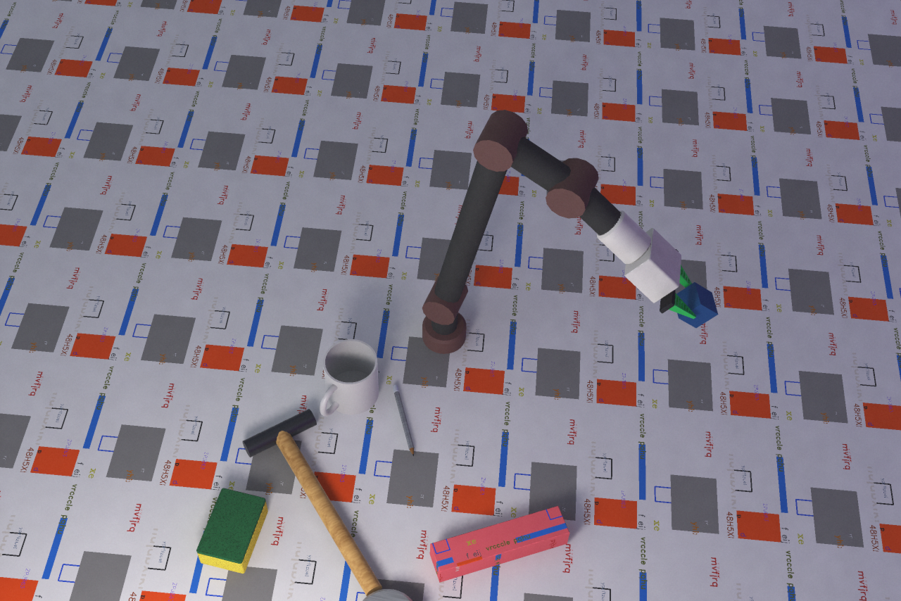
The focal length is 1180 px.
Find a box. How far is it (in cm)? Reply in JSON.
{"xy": [498, 543], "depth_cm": 164.6}
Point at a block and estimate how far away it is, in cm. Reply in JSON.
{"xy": [697, 305], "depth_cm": 157.3}
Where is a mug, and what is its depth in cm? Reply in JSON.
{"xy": [350, 369], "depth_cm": 184.6}
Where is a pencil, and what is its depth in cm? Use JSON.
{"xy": [403, 419], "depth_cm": 179.6}
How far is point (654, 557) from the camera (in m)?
1.680
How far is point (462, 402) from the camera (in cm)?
182.5
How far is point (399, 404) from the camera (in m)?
1.811
